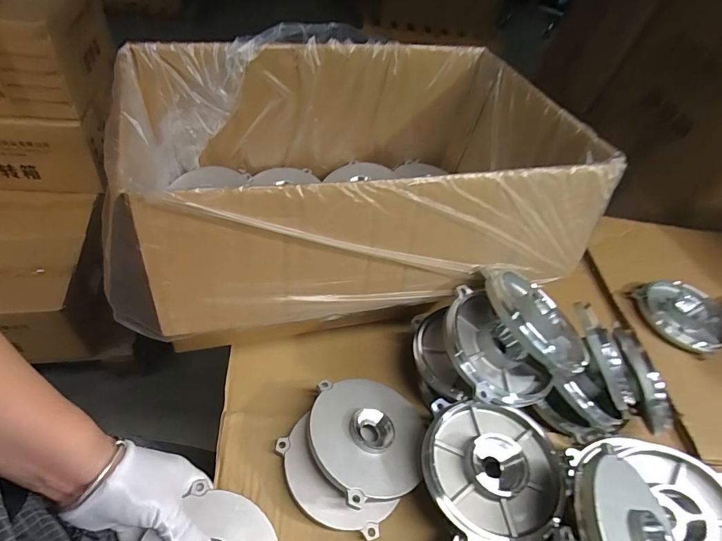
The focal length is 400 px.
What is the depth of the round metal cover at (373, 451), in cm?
36.3
